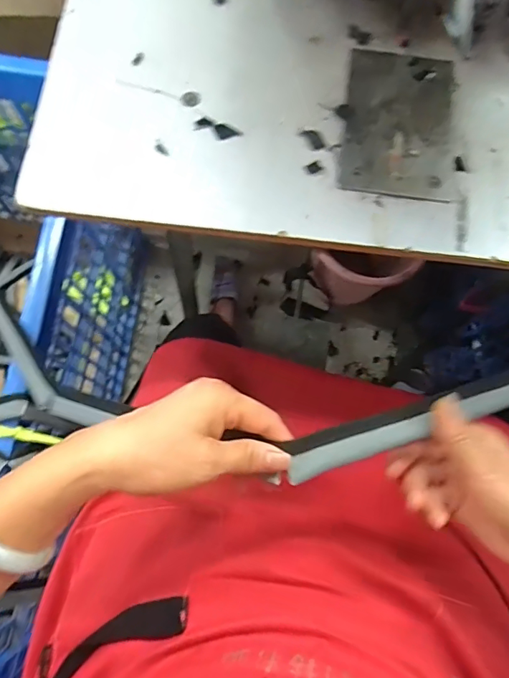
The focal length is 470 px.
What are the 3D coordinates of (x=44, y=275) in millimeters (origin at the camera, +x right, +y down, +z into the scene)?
(-256, -77, 576)

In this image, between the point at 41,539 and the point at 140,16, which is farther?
the point at 140,16

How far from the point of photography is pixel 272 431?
31.5 cm

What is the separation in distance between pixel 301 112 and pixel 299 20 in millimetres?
95

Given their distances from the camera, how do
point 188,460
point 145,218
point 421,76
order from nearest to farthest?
point 188,460
point 145,218
point 421,76

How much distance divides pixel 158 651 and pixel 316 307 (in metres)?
0.811

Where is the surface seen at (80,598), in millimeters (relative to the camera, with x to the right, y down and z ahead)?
(-151, 226, 412)

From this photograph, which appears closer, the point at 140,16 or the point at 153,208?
the point at 153,208

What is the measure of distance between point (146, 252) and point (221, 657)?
35.38 inches

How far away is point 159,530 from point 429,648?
237 millimetres

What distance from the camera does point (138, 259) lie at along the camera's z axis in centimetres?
106.7

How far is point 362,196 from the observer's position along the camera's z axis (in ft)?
1.266

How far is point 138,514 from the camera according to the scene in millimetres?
441

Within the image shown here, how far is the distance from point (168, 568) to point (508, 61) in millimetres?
527

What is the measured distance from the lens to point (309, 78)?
1.351 feet

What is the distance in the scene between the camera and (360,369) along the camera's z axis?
104.9cm

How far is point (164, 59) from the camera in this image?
411 mm

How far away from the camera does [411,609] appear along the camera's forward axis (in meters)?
0.383

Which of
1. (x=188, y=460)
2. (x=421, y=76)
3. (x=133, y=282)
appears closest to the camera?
(x=188, y=460)

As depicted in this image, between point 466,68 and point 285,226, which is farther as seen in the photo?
point 466,68

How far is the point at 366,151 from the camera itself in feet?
1.288

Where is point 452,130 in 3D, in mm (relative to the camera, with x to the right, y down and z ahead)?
(169, -179, 404)

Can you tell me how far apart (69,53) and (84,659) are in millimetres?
490
